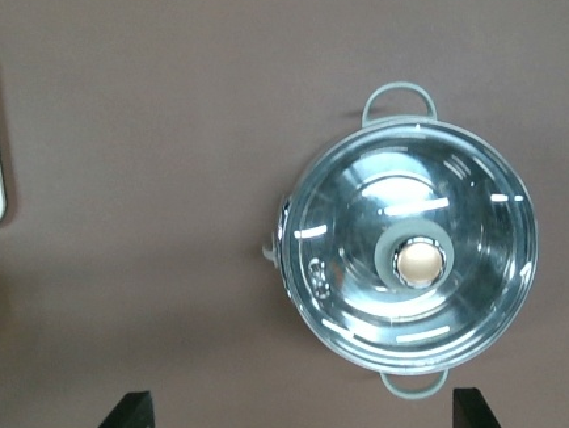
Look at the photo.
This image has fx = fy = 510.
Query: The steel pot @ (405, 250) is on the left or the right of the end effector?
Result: Right
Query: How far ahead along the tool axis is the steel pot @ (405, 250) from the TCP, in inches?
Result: 10.3 inches
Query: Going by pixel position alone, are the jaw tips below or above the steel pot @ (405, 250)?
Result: Below
